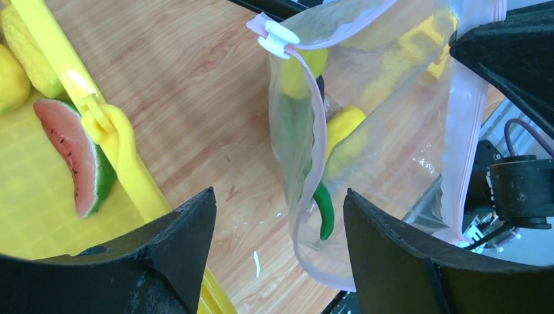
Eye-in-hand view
Prompt: How far from the camera would you say the spot at pixel [384, 197] is (centimeters)? No need to be exact.
Response: 43 cm

Prompt: is the camera less than 20 cm away from the spot at pixel [489, 180]
Response: No

Prompt: Tell me the distance from the viewpoint to the watermelon slice at [78, 159]. (in centimeters) No need to be exact.
Response: 34 cm

Prompt: What's the distance between the spot at pixel [76, 196] and the spot at pixel [344, 105] (centimeters)? No need to be exact.
Response: 37 cm

Prompt: distance from camera to the spot at pixel [76, 196] (centimeters)? No need to be exact.
Response: 34 cm

Prompt: the depth at the spot at pixel [214, 150] (centimeters)? No need to be exact.
Response: 40 cm

